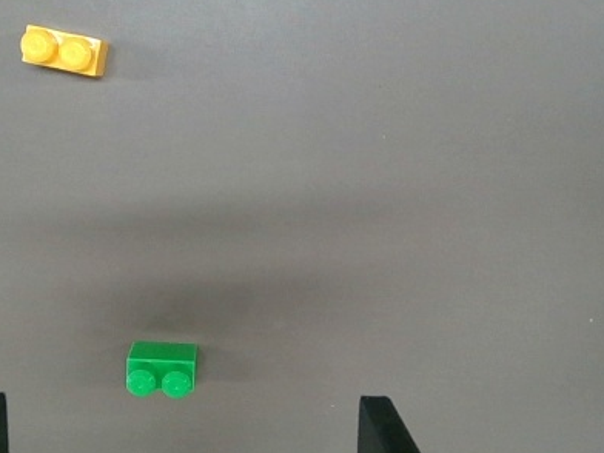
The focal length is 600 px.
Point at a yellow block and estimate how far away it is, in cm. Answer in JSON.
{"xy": [45, 46], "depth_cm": 47.8}
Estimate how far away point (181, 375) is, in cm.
53.3
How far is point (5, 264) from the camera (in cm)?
56.8
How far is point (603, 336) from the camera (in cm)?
58.7
